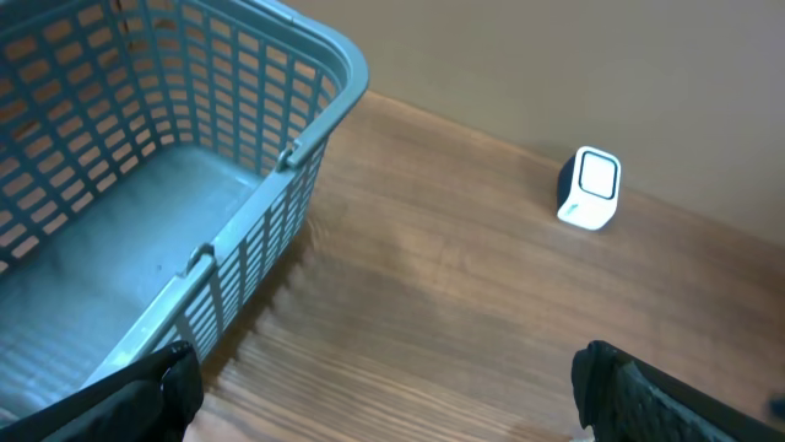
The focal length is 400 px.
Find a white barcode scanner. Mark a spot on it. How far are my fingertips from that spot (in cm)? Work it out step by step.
Where the fingertips would meet: pixel (390, 362), depth ≈ 9.5 cm
White barcode scanner: pixel (590, 176), depth ≈ 70.2 cm
Forward = object depth − fingertip depth = 70.2 − 9.5 = 60.7 cm
Right of the fingertips ≈ 34.8 cm
Down from the fingertips ≈ -11.4 cm
Straight-line distance = √(forward² + right² + down²) = √(60.7² + 34.8² + (-11.4)²) = 70.9 cm
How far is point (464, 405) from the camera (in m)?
0.504
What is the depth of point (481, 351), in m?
0.551
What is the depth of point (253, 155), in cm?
59.2
